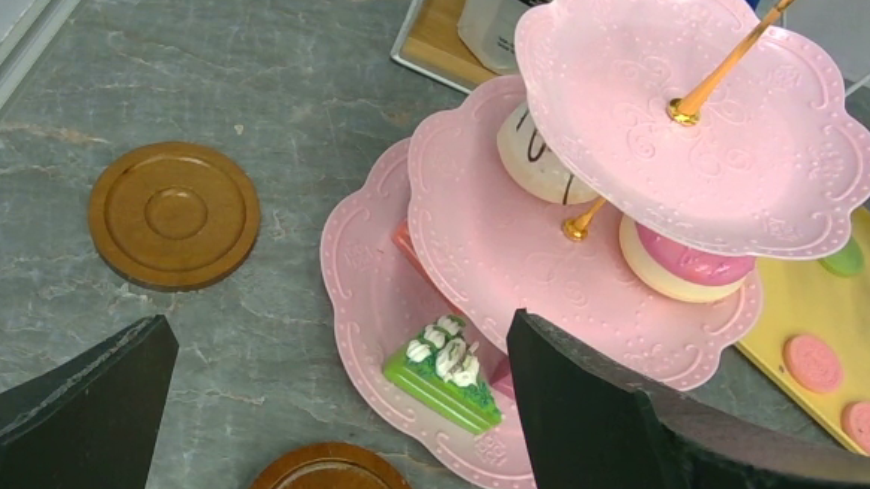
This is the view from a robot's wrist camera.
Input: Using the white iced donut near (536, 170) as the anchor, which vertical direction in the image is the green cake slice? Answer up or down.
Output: Down
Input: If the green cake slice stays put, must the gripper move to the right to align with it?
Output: Yes
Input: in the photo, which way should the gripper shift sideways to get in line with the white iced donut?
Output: Right
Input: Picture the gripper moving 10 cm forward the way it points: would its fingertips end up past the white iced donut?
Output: No
